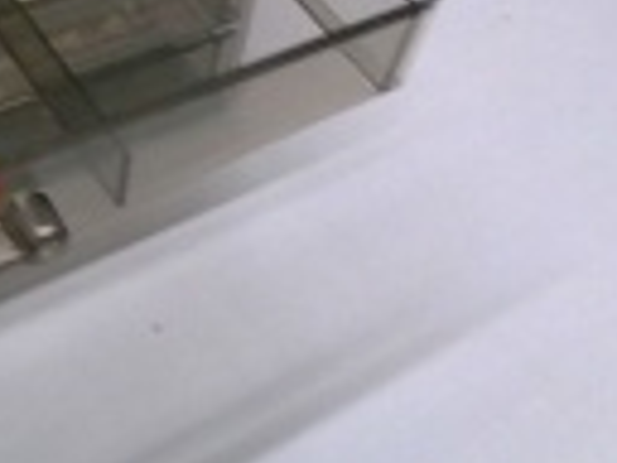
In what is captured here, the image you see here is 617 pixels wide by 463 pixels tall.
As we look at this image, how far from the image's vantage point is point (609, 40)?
388 millimetres

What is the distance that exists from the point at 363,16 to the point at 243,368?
0.319ft

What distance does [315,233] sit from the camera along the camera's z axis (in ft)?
1.00

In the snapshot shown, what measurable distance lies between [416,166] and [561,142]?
5.4 centimetres

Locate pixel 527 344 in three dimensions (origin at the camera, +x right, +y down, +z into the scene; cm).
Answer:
(6.0, 3.1, 30.0)

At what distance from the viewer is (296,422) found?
26.9 centimetres

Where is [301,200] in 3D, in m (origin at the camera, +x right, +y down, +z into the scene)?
(-0.003, -0.010, 0.312)

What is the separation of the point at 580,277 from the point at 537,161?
45 mm

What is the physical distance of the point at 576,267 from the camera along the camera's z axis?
0.32 metres

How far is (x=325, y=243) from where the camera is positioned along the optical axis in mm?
305

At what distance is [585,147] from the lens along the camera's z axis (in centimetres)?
35.2

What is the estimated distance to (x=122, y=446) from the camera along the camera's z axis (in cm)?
25.4

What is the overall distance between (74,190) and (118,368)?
8.3cm

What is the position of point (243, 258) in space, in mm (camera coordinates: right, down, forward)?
(-19, 7, 295)

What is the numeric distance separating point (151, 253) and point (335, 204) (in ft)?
0.19

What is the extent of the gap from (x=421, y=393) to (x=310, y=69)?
0.342 ft

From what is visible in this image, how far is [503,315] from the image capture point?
304 mm

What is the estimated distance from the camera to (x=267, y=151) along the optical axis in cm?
32.1
